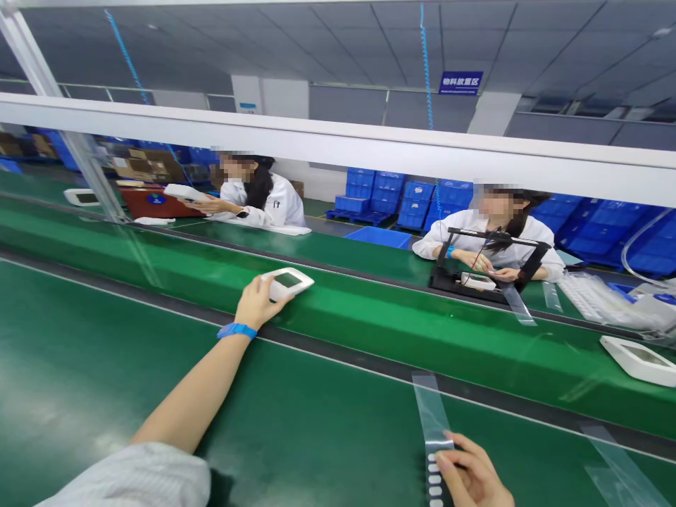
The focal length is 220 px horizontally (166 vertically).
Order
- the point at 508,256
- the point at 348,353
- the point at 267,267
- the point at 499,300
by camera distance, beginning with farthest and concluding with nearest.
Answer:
the point at 267,267 → the point at 508,256 → the point at 499,300 → the point at 348,353

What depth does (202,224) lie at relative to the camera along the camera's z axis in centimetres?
131.6

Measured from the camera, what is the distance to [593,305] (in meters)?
0.569

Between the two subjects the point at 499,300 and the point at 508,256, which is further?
the point at 508,256

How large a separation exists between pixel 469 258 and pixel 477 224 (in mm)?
218

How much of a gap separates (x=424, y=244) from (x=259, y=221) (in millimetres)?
775

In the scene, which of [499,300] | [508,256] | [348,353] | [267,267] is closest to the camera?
[348,353]

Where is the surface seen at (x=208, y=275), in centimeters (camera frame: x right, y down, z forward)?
(-61.2, 14.0, 122.5)

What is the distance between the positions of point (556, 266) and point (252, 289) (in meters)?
1.072

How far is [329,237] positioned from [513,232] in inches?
31.17

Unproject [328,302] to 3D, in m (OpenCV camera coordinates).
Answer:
(-0.021, 0.169, 0.584)

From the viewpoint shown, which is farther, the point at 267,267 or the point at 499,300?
the point at 267,267

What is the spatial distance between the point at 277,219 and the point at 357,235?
2.401ft

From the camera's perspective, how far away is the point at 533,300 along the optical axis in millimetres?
630

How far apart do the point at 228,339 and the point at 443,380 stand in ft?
1.308

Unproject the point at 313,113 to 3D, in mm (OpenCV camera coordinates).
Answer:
(-402, -3336, 4184)

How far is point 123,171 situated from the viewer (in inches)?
218.10

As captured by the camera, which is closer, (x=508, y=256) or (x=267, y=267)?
(x=508, y=256)

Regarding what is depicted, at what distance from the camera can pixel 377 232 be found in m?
1.757

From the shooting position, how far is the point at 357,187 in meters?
4.127

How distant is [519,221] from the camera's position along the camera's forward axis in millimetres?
668

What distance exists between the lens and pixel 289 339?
48.0cm

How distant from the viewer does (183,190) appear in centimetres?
90.8
